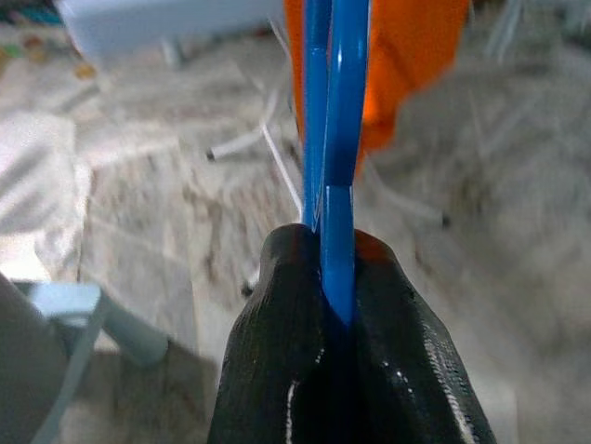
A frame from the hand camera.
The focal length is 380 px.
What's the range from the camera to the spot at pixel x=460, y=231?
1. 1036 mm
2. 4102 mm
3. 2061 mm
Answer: 1.
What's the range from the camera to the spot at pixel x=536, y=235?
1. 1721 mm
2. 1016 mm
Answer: 2.
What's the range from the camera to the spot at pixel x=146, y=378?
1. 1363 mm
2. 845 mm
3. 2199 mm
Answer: 2.
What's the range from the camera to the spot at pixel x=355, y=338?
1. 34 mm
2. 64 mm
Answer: 2.
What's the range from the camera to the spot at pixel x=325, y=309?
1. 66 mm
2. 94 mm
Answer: 1.
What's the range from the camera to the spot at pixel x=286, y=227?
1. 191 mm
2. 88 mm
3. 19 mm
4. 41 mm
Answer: 2.
